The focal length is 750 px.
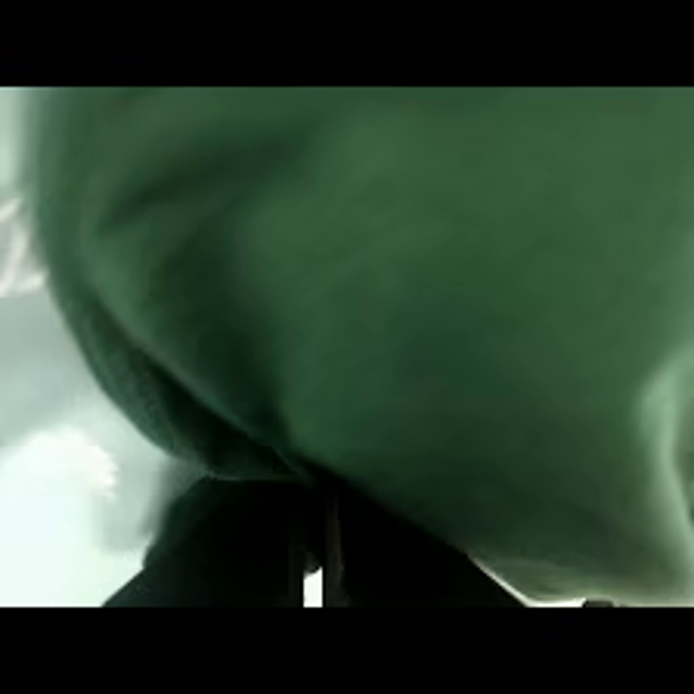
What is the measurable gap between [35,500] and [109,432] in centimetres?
2.2

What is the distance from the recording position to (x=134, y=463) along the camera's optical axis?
0.179m

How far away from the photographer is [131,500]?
18.2cm

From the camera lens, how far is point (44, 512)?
6.45 inches

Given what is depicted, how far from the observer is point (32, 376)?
151mm

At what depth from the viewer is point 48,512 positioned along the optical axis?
0.539ft

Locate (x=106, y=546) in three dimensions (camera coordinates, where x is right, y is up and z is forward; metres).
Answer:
(-0.052, -0.046, 0.180)

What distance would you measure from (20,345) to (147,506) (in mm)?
58

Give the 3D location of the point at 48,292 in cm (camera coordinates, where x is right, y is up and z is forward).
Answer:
(-5.5, 1.3, 14.8)

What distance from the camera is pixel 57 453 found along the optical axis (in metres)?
0.162

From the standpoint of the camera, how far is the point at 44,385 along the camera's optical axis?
15.4 centimetres

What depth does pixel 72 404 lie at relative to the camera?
0.526 ft

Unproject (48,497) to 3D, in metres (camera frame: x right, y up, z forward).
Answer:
(-0.060, -0.030, 0.163)

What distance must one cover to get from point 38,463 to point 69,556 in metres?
0.027

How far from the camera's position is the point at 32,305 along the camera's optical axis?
146 mm
